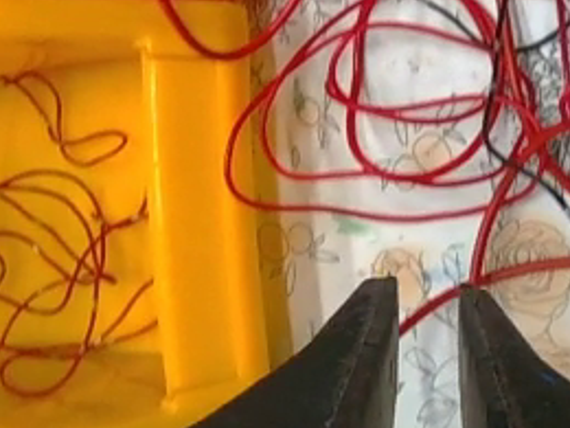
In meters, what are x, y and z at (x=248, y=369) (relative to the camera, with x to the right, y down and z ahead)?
(-0.009, 0.043, 0.246)

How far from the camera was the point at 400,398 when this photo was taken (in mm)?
261

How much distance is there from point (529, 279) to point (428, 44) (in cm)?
7.3

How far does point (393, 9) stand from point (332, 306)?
0.301ft

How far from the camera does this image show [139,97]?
29.0cm

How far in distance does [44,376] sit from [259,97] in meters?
0.12

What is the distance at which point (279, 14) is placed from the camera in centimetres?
25.7

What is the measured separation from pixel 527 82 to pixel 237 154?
0.269 ft

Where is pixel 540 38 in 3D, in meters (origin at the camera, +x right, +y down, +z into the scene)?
(0.069, -0.048, 0.226)

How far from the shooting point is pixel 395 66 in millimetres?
249

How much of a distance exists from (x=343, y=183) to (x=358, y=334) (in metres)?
0.15

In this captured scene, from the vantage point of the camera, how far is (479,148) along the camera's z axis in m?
0.24

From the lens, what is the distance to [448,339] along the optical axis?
9.86 inches

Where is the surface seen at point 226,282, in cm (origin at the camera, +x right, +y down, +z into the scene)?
(-1.5, 1.9, 24.4)

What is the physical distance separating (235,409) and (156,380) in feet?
0.59

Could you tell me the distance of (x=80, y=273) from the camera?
31.2cm

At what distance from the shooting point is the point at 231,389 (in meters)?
0.24

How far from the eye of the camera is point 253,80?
0.867ft
